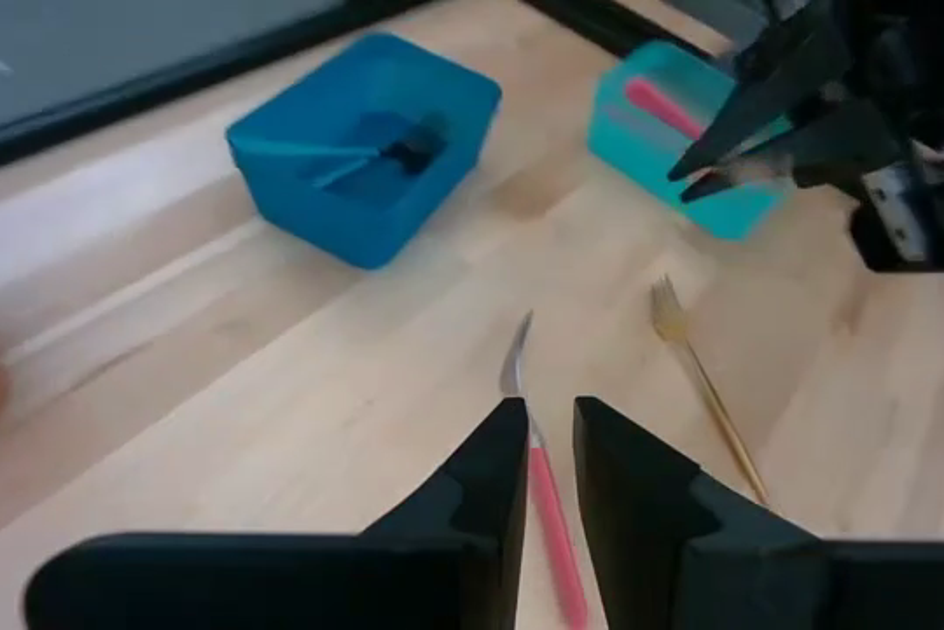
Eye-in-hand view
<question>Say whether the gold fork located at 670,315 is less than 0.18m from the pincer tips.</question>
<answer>no</answer>
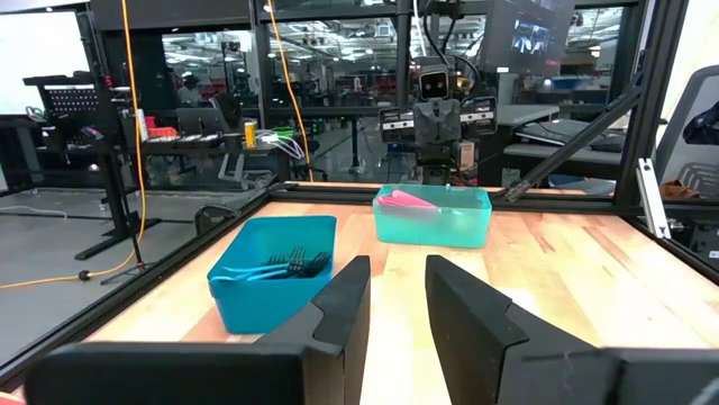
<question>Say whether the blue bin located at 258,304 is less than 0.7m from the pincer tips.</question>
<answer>yes</answer>
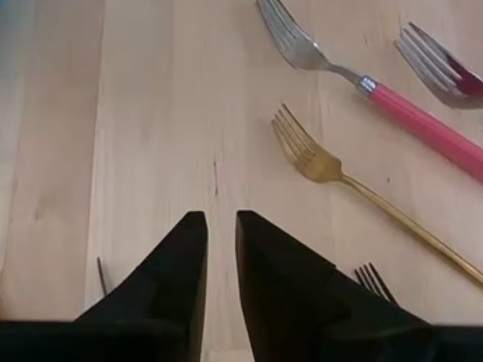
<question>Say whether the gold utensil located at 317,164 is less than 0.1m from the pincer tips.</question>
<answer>no</answer>
